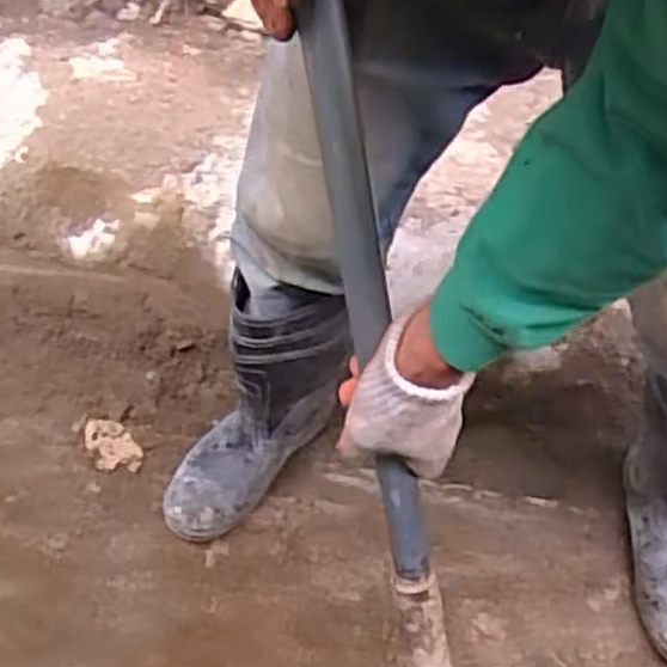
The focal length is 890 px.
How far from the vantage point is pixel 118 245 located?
1.242 metres

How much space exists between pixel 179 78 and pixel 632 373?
2.520 feet

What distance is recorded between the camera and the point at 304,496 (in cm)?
116.7

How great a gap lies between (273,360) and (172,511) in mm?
268

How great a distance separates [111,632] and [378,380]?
654mm

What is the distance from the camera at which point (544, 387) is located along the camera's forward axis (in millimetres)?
1229

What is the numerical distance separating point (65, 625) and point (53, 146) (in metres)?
0.672

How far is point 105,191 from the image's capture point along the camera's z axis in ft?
4.103

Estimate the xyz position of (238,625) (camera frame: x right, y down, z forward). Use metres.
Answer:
(-0.119, 0.360, 1.066)

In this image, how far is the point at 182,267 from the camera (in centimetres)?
123.5

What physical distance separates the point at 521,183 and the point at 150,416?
2.747 ft

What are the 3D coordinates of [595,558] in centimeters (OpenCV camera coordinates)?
(32.7, 28.6, 113.7)

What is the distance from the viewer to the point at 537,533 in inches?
45.30

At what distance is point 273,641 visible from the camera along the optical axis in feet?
3.471

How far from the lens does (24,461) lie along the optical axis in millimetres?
1175

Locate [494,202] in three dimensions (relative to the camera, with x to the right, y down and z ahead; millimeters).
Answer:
(87, -71, 504)

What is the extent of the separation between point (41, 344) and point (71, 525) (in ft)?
0.917

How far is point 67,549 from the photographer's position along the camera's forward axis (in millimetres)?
1110
